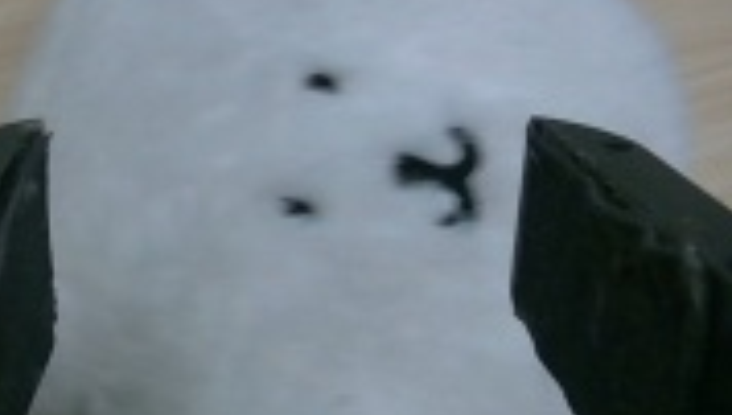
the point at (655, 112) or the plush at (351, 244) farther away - the point at (655, 112)
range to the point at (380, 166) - 180 mm
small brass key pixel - no small brass key visible
